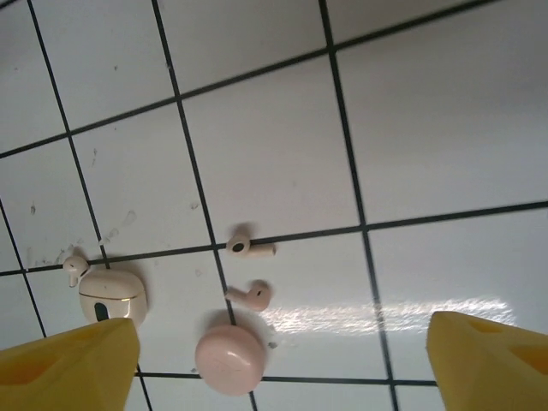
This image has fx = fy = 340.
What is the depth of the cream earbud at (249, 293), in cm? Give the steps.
True span ≈ 1.6 cm
Edges: (244, 305), (254, 282)
Span in the image = √((254 - 244)² + (305 - 282)²) = 25 px
Distance from the camera = focal length × true span / span in the image = 340 × 1.6 / 25 = 21.8 cm
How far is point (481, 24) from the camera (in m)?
0.158
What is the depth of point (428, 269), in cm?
18.8
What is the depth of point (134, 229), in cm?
24.9
